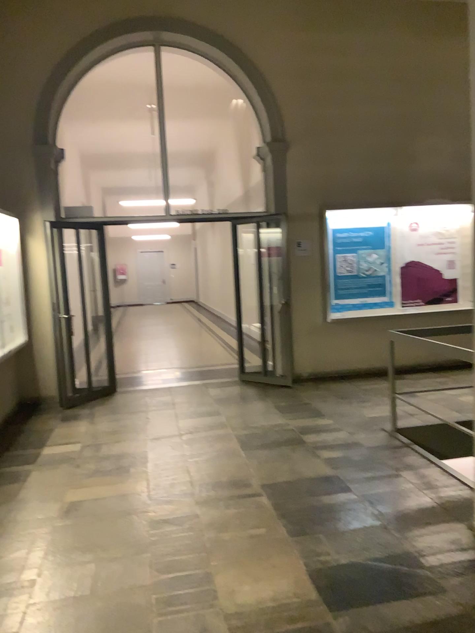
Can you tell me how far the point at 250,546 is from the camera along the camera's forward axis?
2896 mm

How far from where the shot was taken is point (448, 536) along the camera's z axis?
114 inches

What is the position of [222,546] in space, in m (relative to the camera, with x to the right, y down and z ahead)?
(-0.08, 1.31, 2.91)

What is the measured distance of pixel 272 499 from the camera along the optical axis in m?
3.45

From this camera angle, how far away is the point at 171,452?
173 inches

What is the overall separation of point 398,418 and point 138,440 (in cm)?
238

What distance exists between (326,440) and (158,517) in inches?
69.4

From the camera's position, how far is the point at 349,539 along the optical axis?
2.93m

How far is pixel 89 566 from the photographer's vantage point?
2.79 m

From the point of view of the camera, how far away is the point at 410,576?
2.56 metres

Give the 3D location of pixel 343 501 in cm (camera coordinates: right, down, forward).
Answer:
(69, 123, 337)

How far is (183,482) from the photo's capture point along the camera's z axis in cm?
379

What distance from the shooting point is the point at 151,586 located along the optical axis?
2594 mm

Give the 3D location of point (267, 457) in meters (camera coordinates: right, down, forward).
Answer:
(0.24, 1.18, 4.20)
